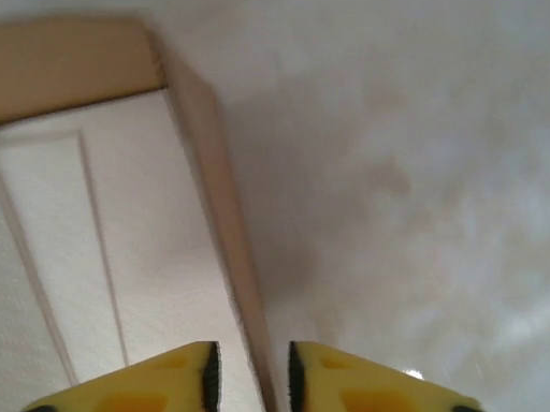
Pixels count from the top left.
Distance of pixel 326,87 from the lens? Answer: About 12.3 cm from the camera.
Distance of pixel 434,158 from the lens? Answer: About 12.5 cm from the camera.
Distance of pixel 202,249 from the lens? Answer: About 12.6 cm from the camera.
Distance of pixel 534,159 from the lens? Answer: About 12.6 cm from the camera.
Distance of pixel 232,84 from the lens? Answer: About 12.2 cm from the camera.
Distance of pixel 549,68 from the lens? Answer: About 12.3 cm from the camera.
